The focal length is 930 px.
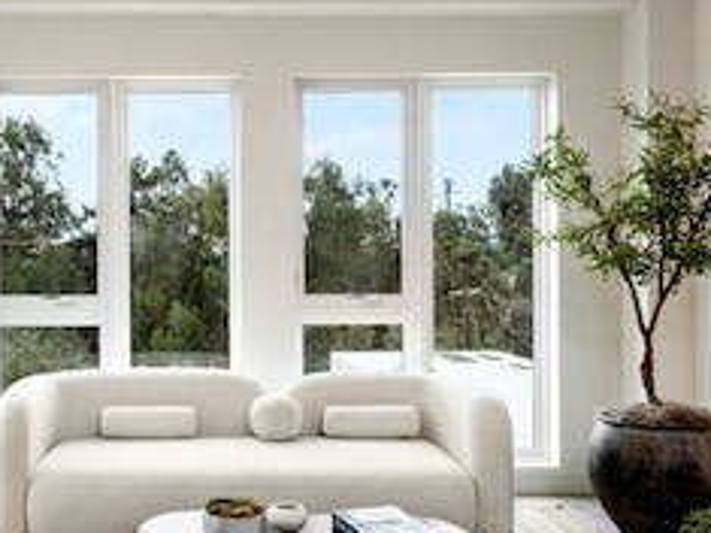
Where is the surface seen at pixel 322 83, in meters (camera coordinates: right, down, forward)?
(-0.22, -1.00, 5.27)

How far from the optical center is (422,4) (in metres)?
5.04

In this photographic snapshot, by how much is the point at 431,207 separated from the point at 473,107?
615mm

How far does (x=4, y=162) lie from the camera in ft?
16.5

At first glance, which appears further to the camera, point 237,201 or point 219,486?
point 237,201

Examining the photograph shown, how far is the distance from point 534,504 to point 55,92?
344 centimetres

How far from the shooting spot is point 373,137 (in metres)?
5.32

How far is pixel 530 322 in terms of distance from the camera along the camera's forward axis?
5.43m

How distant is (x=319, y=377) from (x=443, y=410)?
64cm

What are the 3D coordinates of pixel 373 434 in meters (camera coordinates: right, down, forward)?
(0.07, 0.82, 4.51)

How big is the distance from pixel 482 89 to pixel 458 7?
53 cm

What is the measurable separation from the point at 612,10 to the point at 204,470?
3301mm

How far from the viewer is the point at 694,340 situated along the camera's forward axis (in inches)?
200

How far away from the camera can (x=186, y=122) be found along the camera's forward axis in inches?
204

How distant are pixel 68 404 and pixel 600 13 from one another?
3.51 m

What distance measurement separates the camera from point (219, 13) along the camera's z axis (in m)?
5.01

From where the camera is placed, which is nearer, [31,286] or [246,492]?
[246,492]

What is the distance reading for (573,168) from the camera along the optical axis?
13.8 feet

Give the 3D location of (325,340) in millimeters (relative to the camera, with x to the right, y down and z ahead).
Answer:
(-191, 421, 5183)

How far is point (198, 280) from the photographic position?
511 centimetres
